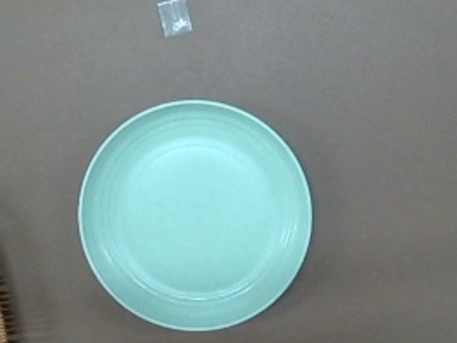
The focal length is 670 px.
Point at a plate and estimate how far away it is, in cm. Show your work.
Location: (194, 214)
Endpoints: (78, 215), (311, 215)
Span in pixels = 311 − 78 = 233 px
Real span ≈ 20.0 cm
Distance = focal length × real span / span in pixels = 670 × 20.0 / 233 = 57.5 cm
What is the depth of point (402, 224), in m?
0.582
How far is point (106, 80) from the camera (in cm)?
58.4
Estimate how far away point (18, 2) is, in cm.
58.1
